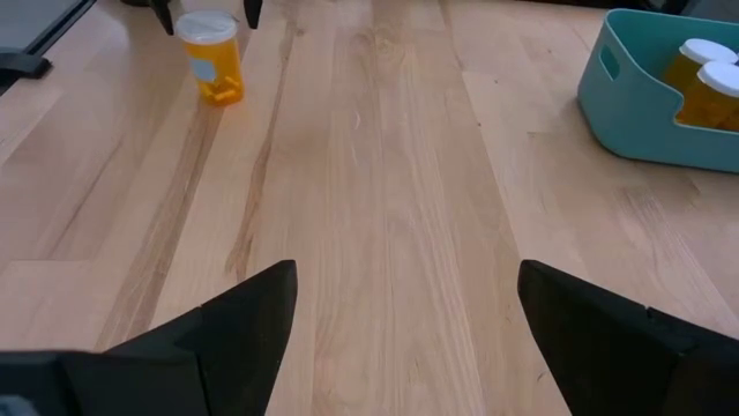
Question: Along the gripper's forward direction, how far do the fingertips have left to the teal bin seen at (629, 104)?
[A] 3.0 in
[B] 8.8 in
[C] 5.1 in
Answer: [B]

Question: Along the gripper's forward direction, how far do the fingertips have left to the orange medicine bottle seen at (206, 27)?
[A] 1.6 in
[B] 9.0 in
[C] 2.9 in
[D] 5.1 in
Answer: [B]

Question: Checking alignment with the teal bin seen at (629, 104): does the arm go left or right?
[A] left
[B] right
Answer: [B]

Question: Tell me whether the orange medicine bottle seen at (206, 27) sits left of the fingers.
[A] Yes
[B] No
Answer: [A]

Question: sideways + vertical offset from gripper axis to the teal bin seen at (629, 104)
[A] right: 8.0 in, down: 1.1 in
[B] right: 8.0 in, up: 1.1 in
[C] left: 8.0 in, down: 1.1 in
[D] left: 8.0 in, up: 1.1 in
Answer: [B]

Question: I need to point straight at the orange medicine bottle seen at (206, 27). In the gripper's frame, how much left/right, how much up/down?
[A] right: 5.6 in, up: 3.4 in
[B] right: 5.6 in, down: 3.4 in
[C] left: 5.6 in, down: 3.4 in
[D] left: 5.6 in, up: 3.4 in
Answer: [D]

